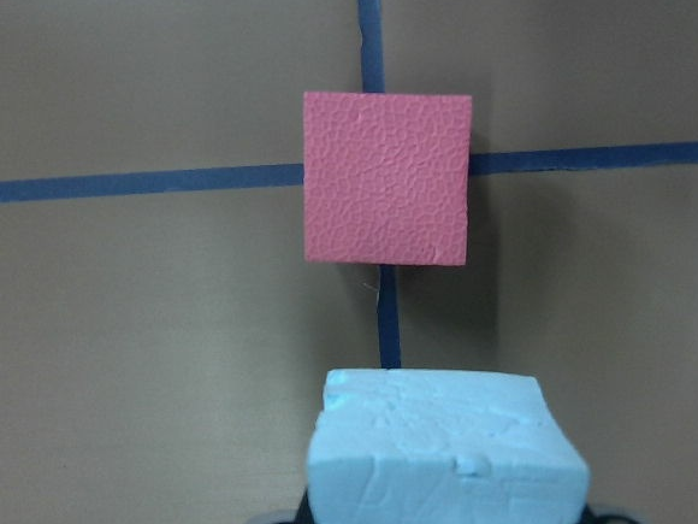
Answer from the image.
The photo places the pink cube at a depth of 19.8 cm.
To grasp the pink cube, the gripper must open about 5.8 cm.
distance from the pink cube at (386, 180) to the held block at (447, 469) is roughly 11.0 cm
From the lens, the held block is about 11.9 cm away.
